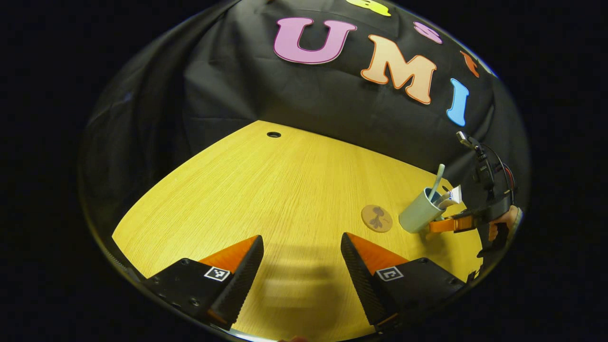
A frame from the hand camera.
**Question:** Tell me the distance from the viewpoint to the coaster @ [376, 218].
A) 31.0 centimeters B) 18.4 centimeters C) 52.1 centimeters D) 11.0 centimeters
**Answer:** A

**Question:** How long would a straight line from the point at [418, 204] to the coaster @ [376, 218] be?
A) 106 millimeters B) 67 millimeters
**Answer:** A

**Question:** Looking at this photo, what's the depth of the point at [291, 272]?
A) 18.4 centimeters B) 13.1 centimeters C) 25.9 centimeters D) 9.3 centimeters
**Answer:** A

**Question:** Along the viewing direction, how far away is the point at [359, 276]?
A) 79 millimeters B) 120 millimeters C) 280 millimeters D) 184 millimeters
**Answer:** A

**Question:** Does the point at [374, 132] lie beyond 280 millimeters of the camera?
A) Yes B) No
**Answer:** A

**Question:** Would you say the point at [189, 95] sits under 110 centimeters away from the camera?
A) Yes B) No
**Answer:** A

